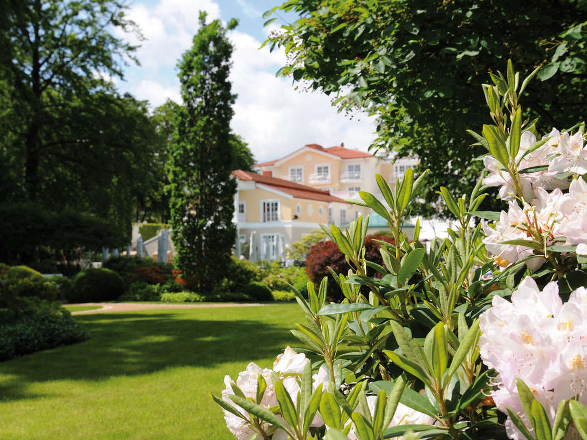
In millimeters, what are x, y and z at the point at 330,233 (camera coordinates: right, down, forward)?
(90, 33, 1171)

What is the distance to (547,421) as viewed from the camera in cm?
64

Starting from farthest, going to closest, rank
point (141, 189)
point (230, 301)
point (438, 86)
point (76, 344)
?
point (141, 189) → point (230, 301) → point (76, 344) → point (438, 86)

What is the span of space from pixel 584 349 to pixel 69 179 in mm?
25389

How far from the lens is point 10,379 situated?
6375 millimetres

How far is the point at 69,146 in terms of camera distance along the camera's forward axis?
22953mm

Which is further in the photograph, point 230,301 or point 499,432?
point 230,301

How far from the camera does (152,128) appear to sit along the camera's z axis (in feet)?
77.0

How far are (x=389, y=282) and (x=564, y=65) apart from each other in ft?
11.6

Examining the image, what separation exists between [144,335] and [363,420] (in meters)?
9.22

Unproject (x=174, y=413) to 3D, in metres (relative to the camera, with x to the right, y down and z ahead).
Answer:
(-1.22, 1.99, 4.93)

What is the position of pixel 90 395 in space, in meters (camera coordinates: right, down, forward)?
(-2.38, 2.06, 5.62)

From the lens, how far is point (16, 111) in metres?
20.0

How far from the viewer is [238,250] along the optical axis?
23938 mm

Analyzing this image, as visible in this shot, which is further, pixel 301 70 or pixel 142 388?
pixel 142 388

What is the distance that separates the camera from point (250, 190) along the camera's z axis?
34.4m

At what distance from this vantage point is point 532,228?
3.23ft

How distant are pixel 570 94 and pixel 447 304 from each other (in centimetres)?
596

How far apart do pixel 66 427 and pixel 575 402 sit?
505 centimetres

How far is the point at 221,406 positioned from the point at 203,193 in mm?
17248

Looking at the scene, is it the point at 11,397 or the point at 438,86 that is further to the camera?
the point at 11,397

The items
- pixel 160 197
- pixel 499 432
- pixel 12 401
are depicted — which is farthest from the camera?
pixel 160 197

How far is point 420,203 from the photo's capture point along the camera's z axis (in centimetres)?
1481
